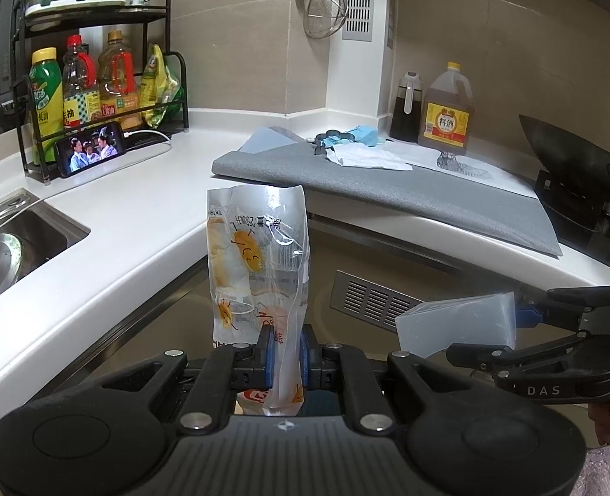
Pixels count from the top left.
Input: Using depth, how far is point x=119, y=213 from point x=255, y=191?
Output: The 3D distance between point x=119, y=213 and point x=255, y=191 comes to 292 mm.
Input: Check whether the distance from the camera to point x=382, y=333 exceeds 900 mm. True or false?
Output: false
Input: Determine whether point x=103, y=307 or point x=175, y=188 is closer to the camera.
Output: Between point x=175, y=188 and point x=103, y=307, the nearer to the camera turns out to be point x=103, y=307.
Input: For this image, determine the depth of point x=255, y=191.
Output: The z-distance from the camera to point x=255, y=191 is 137 mm.
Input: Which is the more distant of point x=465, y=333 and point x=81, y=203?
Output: Ranking point x=465, y=333 and point x=81, y=203 by depth, the farther comes out as point x=81, y=203.
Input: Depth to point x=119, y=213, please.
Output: Looking through the camera, point x=119, y=213 is about 337 mm away.
